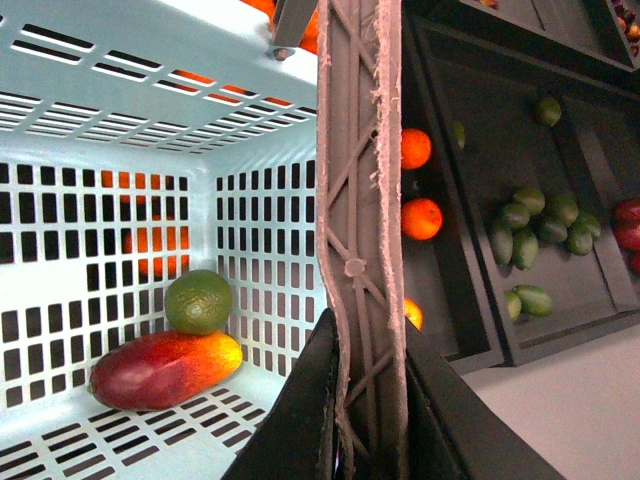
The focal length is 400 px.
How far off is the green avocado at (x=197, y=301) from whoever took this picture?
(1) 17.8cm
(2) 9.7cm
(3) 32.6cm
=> (3)
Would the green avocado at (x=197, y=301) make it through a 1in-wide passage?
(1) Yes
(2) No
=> (2)
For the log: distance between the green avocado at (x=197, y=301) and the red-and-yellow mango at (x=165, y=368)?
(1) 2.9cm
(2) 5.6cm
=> (2)
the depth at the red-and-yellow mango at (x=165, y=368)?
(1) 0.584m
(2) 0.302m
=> (2)
